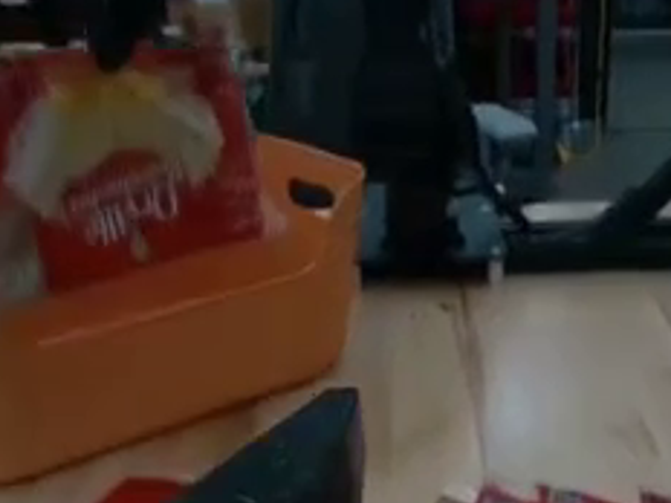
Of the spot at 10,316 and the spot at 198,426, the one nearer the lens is the spot at 10,316.
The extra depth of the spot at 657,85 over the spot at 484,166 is 379.4 cm.
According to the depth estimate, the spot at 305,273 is 50.6 cm from the camera.
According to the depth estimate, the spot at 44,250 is 42.8 cm from the camera.
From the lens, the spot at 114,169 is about 45.0 cm away.
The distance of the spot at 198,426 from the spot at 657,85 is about 446.8 cm.
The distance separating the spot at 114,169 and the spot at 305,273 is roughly 11.4 cm.
